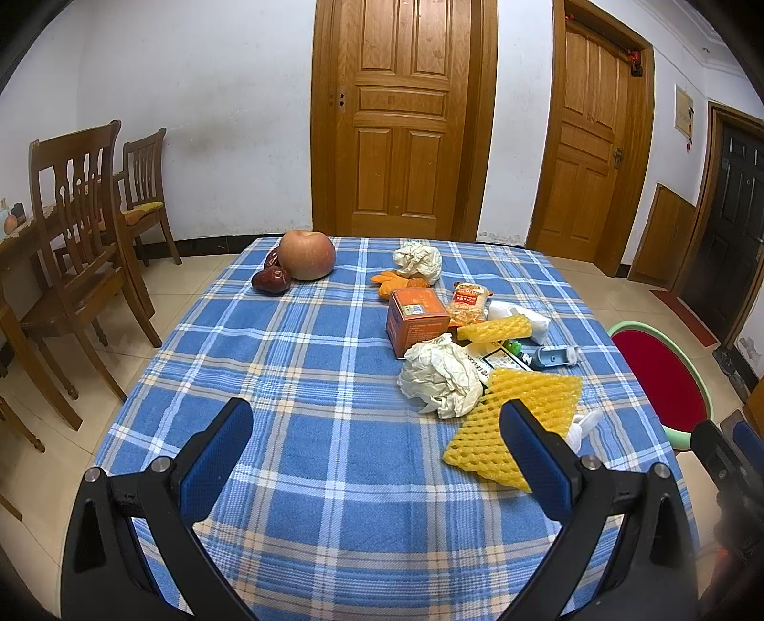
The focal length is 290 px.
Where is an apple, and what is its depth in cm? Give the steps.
Position in the image: (306, 253)
Endpoints: (277, 252), (335, 258)
Span in the image = √((335 − 277)² + (258 − 252)²) = 58 px
Real span ≈ 7.5 cm
Depth = focal length × real span ÷ span in the image = 290 × 7.5 ÷ 58 = 37.5 cm
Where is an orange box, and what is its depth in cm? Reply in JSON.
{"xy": [418, 317], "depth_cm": 24.0}
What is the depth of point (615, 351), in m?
0.278
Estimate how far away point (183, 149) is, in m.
1.265
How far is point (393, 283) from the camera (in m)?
0.329
